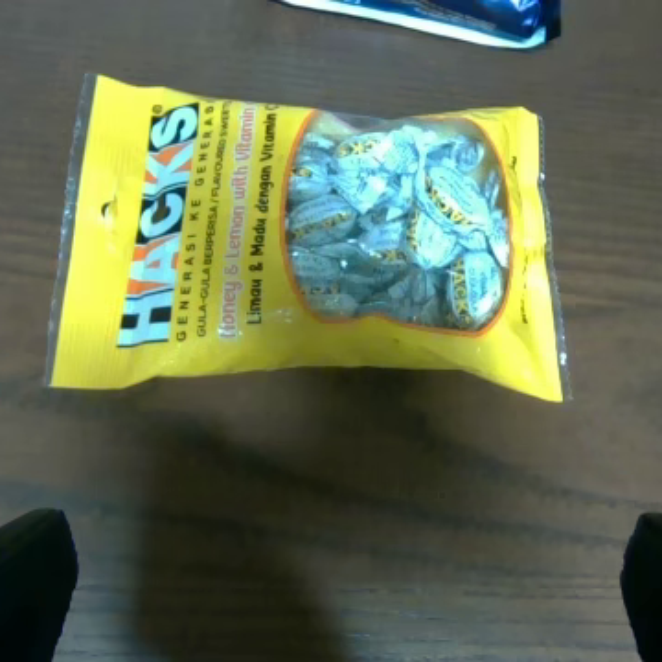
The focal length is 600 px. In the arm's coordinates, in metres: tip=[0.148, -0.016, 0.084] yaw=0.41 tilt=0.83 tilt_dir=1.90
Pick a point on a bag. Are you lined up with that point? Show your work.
Bag: at (293, 238)
Spot straight below the gripper: (311, 552)
Gap right in the picture ≈ -0.010 m
Gap up in the picture ≈ 0.092 m
Picture right, in the arm's axes = (cos(yaw), sin(yaw)) = (cos(0.41), sin(0.41)) = (0.917, 0.399)
Picture up, in the arm's axes = (-sin(yaw), cos(yaw)) = (-0.399, 0.917)
Move = gap right * picture right + gap up * picture up = -0.010 * (0.917, 0.399) + 0.092 * (-0.399, 0.917) = (-0.046, 0.080) m
Target = tip + move = (0.148, -0.016) + (-0.046, 0.080) = (0.102, 0.064) m
Distance to move = sqrt((-0.046)^2 + 0.080^2) = 0.092 m
Lined up (within 0.02 m)? 0.092 >= 0.02, so no
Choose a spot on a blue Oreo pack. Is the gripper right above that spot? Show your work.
Blue Oreo pack: at (510, 34)
Spot straight below the gripper: (311, 552)
Gap right in the picture ≈ 0.080 m
Gap up in the picture ≈ 0.215 m
Picture right, in the arm's axes = (cos(yaw), sin(yaw)) = (cos(0.41), sin(0.41)) = (0.917, 0.399)
Picture up, in the arm's axes = (-sin(yaw), cos(yaw)) = (-0.399, 0.917)
Move = gap right * picture right + gap up * picture up = 0.080 * (0.917, 0.399) + 0.215 * (-0.399, 0.917) = (-0.012, 0.229) m
Target = tip + move = (0.148, -0.016) + (-0.012, 0.229) = (0.136, 0.213) m
Distance to move = sqrt((-0.012)^2 + 0.229^2) = 0.229 m
Lined up (within 0.02 m)? 0.229 >= 0.02, so no
